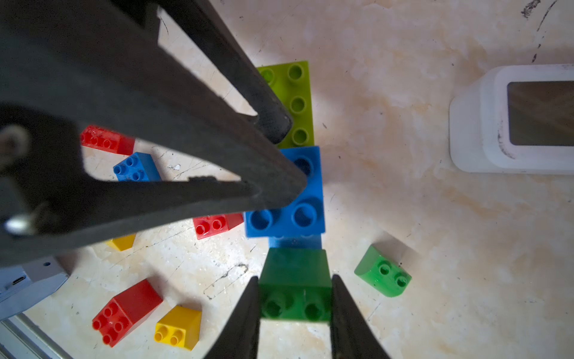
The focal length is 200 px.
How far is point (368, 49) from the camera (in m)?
0.209
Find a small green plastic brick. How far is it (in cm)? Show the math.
Position in the image: (377, 271)
Opposite edges: (373, 287), (392, 261)
Span in the image = sqrt((392 - 373)**2 + (287 - 261)**2) = 32 px
Actual span ~ 2.8 cm
Depth = focal length * actual span / span in the image = 200 * 2.8 / 32 = 17.5 cm
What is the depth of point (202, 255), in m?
0.221
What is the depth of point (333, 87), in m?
0.212
